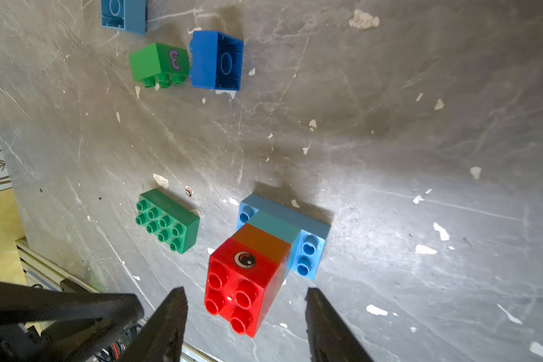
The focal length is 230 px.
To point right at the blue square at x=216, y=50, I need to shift two centimetres to the left and eight centimetres up.
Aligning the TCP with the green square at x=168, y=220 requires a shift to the left.
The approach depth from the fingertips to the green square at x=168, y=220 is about eleven centimetres.
